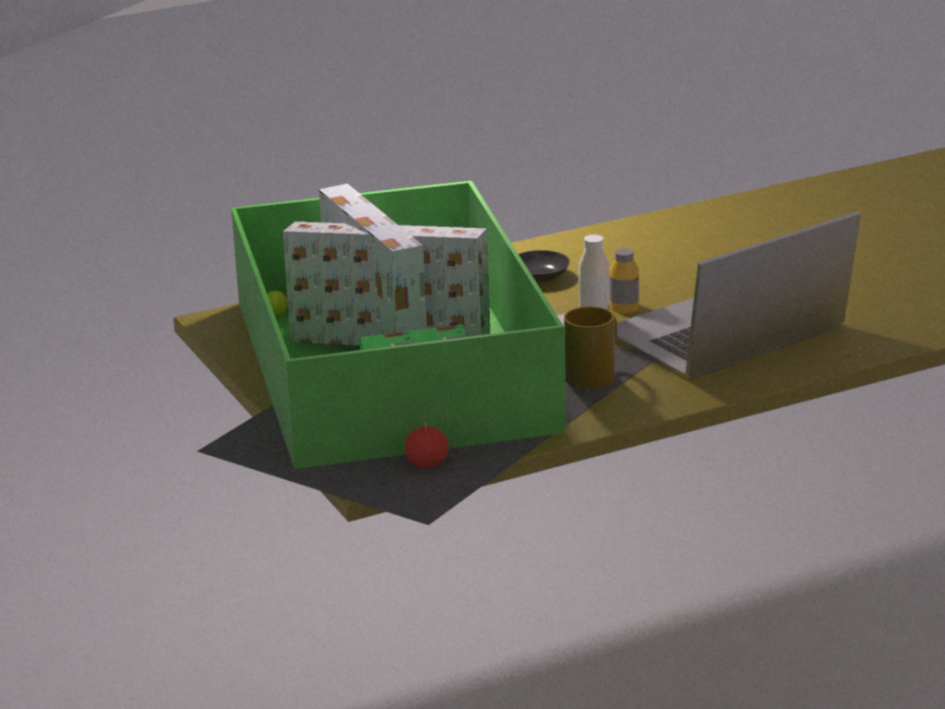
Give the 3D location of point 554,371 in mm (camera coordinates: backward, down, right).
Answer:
(-3327, 25, 117)

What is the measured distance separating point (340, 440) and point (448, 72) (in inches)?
156.62

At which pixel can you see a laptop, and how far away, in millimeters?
(752, 301), 3515 millimeters

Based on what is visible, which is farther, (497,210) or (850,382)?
(497,210)

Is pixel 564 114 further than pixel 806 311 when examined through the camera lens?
Yes

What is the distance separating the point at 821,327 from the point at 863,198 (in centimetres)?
59.2

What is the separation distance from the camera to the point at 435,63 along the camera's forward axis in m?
7.234

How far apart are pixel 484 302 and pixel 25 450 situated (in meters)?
1.714

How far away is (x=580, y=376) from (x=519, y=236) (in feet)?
8.102

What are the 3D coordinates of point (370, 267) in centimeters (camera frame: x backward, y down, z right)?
(-357.9, -13.5, -15.8)

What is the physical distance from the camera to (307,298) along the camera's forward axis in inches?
142.69

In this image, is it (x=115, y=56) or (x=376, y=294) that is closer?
(x=376, y=294)

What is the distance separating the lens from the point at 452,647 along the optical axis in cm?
420.2

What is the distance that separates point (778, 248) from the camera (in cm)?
349.1

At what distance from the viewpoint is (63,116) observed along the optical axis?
6892 mm

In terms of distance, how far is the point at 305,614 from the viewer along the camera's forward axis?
170.14 inches

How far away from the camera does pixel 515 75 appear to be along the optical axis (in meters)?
7.103

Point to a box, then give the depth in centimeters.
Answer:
[349, 282], 359.6 centimeters

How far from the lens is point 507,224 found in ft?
19.737
